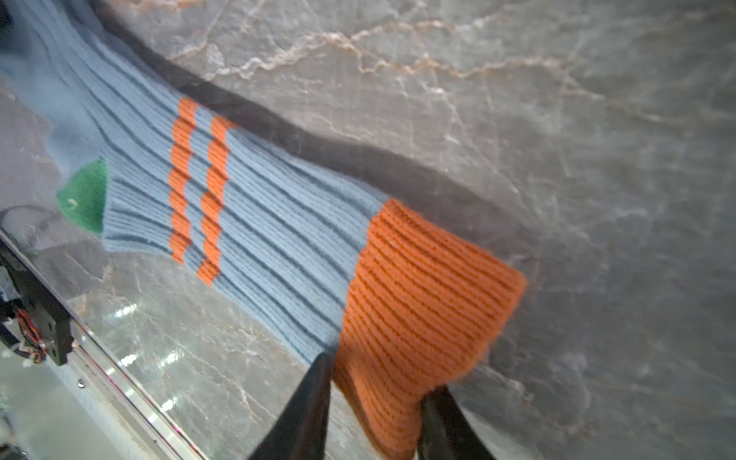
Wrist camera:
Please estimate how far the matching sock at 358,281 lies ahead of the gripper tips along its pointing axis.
0.7 cm
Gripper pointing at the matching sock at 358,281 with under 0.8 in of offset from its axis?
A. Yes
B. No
B.
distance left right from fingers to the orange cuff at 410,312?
Right: 1.2 cm
